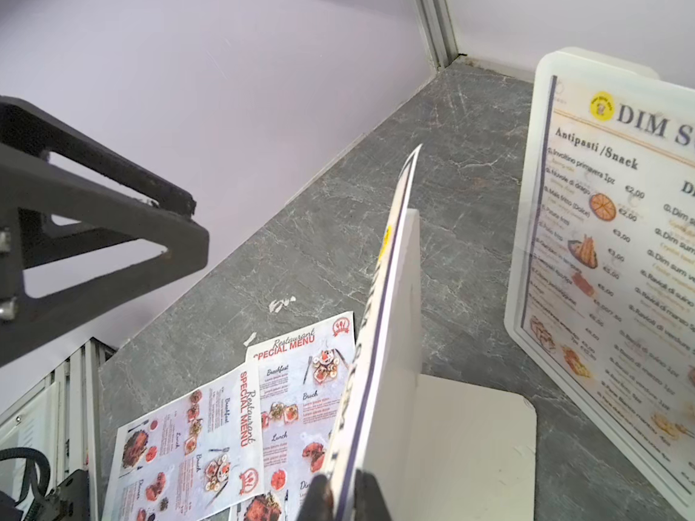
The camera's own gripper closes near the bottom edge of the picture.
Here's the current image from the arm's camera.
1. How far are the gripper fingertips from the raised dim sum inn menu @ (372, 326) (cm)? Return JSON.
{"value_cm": 4.5}
